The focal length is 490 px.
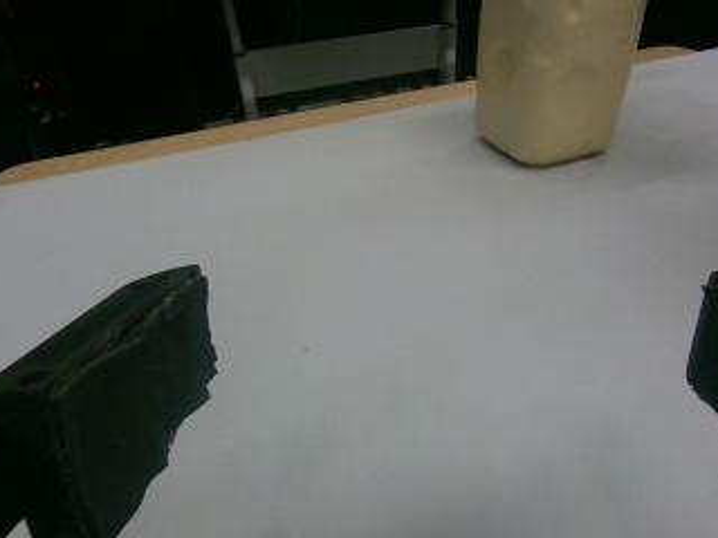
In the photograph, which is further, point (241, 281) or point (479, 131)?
point (479, 131)

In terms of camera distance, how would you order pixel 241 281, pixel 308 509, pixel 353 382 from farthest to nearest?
pixel 241 281 > pixel 353 382 > pixel 308 509

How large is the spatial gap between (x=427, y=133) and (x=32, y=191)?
0.948 feet

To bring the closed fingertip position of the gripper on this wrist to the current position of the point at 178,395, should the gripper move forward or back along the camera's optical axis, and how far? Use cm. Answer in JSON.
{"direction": "back", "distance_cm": 3.0}

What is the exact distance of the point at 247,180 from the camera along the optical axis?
1.142 ft

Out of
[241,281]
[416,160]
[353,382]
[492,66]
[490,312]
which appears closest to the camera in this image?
[353,382]

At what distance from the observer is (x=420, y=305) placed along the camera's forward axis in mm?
228

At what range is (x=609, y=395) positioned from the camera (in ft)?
0.584

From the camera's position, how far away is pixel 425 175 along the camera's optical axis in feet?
1.090

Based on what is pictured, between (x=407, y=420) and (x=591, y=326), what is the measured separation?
9.4 centimetres

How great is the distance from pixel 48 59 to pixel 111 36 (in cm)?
19.5

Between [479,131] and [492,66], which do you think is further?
[479,131]

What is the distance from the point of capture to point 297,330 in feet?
0.734

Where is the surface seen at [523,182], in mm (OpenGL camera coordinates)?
(110, 58, -316)

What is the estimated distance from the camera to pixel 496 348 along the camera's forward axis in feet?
0.665

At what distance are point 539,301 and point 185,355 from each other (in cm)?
18.0

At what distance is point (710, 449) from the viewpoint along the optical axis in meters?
0.157

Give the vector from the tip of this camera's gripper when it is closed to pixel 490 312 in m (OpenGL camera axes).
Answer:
(0.041, -0.013, -0.108)

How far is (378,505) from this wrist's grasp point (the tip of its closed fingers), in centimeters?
8.2

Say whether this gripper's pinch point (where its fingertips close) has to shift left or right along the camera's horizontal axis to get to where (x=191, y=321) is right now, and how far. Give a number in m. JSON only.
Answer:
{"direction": "left", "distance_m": 0.048}

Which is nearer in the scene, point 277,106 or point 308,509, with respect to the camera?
point 308,509

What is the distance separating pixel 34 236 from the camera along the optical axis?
1.014ft

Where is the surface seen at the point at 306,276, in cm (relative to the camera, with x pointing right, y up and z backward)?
(-2.6, -0.4, -25.4)

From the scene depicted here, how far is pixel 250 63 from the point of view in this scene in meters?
1.639

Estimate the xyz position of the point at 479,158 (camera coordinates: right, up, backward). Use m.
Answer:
(0.088, 0.081, -0.349)

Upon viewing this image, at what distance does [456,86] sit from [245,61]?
4.166 ft

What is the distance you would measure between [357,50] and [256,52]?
0.349 meters
